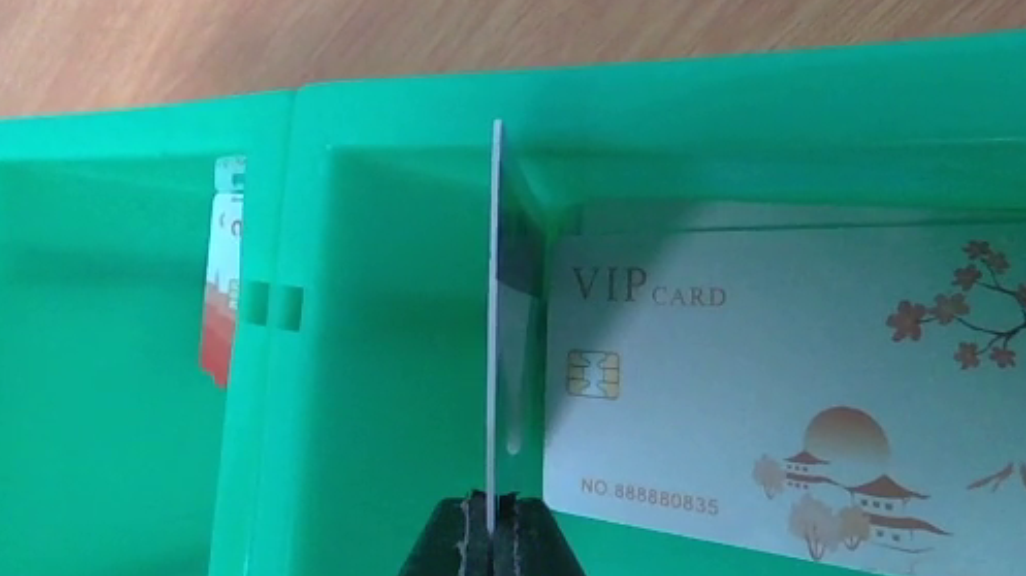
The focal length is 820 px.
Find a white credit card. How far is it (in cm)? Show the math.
Pixel: (824, 395)
Opposite edges: (807, 230), (807, 558)
Apparent span = 558 - 230 = 328 px
True span ≈ 5.4 cm
Depth = focal length × true span / apparent span = 820 × 5.4 / 328 = 13.5 cm
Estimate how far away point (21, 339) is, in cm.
20.2
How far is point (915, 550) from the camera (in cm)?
12.2
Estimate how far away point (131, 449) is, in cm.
22.6
